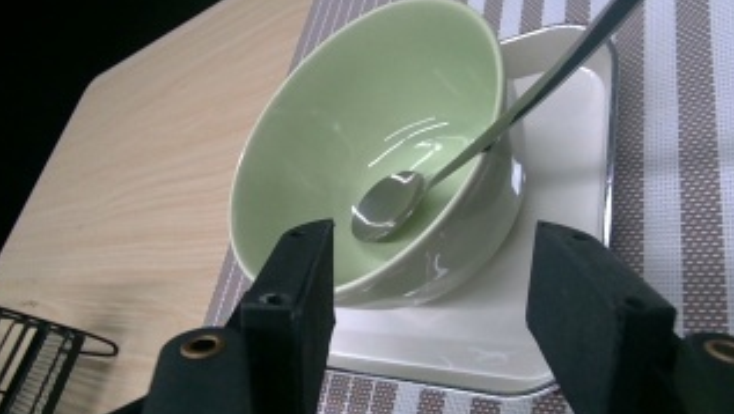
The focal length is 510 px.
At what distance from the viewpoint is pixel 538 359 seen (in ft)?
0.556

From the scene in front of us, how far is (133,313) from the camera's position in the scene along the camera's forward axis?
36.4 centimetres

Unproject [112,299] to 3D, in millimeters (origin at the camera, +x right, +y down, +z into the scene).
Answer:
(-198, 72, 394)

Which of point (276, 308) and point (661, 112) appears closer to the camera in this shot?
point (276, 308)

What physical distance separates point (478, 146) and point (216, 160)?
0.284m

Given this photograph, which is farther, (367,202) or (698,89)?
(367,202)

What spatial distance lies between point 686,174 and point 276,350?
15.8 centimetres

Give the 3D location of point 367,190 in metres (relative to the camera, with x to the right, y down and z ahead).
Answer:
(0.000, -0.007, 0.237)

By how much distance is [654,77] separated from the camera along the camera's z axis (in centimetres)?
19.2

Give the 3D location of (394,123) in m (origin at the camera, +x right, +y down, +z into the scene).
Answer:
(0.013, -0.038, 0.230)

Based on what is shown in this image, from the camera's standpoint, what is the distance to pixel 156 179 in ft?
1.456

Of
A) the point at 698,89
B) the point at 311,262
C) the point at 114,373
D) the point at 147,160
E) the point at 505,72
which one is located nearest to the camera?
the point at 311,262

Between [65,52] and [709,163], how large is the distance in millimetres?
1410

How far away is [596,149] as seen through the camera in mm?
191

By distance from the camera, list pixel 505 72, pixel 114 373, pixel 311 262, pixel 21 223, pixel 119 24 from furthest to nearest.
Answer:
1. pixel 119 24
2. pixel 21 223
3. pixel 114 373
4. pixel 505 72
5. pixel 311 262

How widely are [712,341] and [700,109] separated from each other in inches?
5.55

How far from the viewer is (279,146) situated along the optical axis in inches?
8.86

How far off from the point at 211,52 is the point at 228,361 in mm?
478

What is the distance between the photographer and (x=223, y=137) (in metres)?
0.397

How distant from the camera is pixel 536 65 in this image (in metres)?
0.222

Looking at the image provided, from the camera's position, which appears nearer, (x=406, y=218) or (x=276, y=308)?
(x=276, y=308)

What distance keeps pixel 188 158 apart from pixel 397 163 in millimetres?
245

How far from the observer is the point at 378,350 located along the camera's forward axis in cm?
21.2
